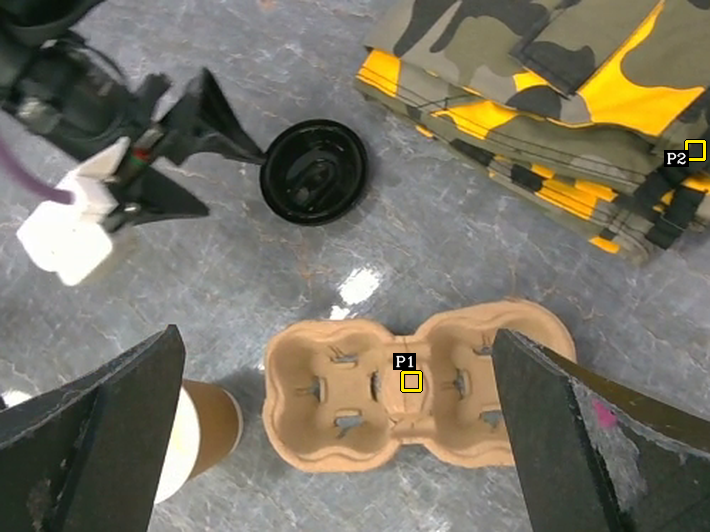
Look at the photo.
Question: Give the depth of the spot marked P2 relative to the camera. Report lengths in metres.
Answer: About 0.341 metres

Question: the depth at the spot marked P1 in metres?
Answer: About 0.371 metres

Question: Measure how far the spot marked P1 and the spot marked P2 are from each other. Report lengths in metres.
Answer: About 0.227 metres

